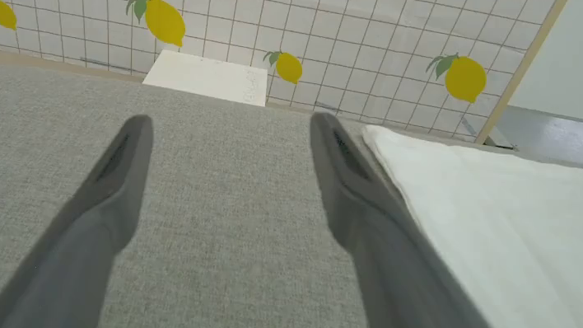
[request] Let me know the depth of the white cloth at 555,254. In millimetres, please. A rough figure will do. Tell me briefly.
[reply] About 249 millimetres.
[request] please estimate depth for the small pale box at 208,76
In millimetres, please. A rough figure will do. Answer in a sentence.
[reply] It's roughly 757 millimetres from the lens.
[request] how far past the point at 525,310 is the point at 297,58, depth-wise
In millimetres, please. A rough figure will do. Tell me briefly.
[reply] Close to 605 millimetres.
[request] Are the camera and the point at 121,297 less than 300 millimetres apart? Answer yes or no.
[reply] yes
[request] Which sits further from the lens, the point at 342,0 or the point at 284,182? Answer in a sentence.
[reply] That's the point at 342,0.
